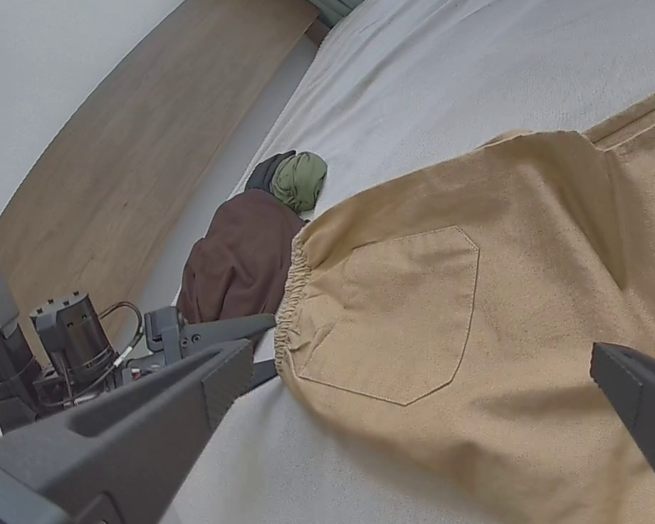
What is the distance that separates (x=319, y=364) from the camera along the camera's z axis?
0.980ft

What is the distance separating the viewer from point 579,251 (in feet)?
0.521

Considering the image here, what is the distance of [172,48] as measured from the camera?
0.998m

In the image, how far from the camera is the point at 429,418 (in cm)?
18.2

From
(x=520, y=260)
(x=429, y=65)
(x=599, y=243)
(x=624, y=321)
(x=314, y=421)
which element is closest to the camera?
(x=624, y=321)

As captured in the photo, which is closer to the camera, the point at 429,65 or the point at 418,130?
the point at 418,130

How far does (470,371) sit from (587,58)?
0.863 feet

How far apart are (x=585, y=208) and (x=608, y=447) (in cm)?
11.8

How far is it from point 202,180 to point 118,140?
0.256 metres

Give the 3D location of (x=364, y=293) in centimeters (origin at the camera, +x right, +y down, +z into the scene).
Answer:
(2.9, 2.6, 30.8)

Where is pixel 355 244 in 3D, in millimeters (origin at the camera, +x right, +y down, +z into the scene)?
(24, -15, 334)

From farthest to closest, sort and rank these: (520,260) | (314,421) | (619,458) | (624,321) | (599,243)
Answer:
(314,421) > (520,260) > (599,243) > (624,321) > (619,458)

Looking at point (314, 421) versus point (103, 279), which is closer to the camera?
point (314, 421)

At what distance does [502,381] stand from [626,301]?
0.255 ft

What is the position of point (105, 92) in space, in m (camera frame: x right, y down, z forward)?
(-0.644, -0.422, 0.914)

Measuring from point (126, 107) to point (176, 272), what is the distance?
46.8 cm

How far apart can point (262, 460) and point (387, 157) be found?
360 millimetres

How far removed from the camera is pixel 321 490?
292 millimetres

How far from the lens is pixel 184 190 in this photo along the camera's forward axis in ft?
3.308

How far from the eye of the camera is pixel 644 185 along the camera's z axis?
15.7 centimetres

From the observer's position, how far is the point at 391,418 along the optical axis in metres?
0.207

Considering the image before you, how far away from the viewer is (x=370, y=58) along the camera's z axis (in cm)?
67.5

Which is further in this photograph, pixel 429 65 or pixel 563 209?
pixel 429 65
